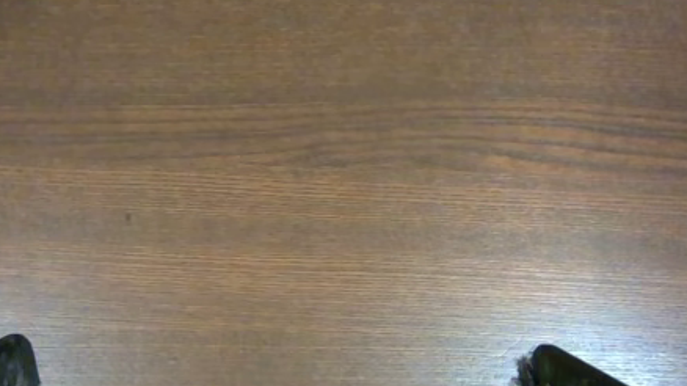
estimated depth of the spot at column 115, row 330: 29.6 cm
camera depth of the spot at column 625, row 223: 32.7 cm
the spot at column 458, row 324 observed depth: 31.9 cm
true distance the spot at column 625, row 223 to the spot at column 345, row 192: 17.2 cm
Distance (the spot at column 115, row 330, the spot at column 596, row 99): 32.2 cm
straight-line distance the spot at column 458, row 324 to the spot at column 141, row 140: 22.1 cm
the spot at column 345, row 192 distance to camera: 30.7 cm
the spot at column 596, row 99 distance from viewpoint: 32.1 cm
